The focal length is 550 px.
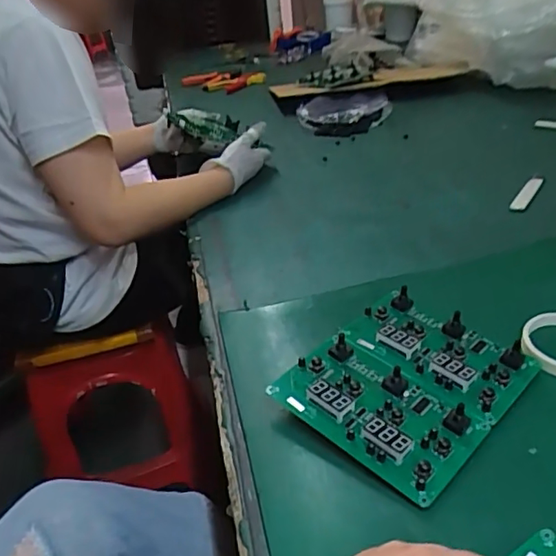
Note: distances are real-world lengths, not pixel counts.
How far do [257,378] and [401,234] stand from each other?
40.0 centimetres

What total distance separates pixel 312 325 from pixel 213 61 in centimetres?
197.0

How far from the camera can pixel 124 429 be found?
1.35m

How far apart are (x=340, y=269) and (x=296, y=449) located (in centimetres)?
33.0

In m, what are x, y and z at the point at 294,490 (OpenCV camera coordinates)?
(0.013, 0.167, 0.429)

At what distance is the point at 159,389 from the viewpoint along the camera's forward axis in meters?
1.10

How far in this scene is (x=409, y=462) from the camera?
0.42 metres

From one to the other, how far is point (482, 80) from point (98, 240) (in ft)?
3.56

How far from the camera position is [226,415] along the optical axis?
1.660ft

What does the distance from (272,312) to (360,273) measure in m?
0.16

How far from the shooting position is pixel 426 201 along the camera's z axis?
0.93m

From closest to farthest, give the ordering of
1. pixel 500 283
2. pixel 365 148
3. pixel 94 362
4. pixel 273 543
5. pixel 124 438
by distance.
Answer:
pixel 273 543 < pixel 500 283 < pixel 94 362 < pixel 365 148 < pixel 124 438

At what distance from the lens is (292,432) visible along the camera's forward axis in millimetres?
483

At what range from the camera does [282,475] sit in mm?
442

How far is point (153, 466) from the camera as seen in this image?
116.3 centimetres

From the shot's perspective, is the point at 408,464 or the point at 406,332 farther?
the point at 406,332

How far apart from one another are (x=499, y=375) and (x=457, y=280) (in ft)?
0.66

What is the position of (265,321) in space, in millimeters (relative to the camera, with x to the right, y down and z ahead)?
(-15, 50, 632)

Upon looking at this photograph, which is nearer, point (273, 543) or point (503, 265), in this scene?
point (273, 543)

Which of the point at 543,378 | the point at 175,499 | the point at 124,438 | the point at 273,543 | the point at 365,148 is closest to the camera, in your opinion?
the point at 273,543

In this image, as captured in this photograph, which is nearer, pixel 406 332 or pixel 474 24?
pixel 406 332

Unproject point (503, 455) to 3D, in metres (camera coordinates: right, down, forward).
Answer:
(0.181, 0.143, 0.439)

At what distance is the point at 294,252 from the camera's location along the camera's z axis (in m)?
0.76
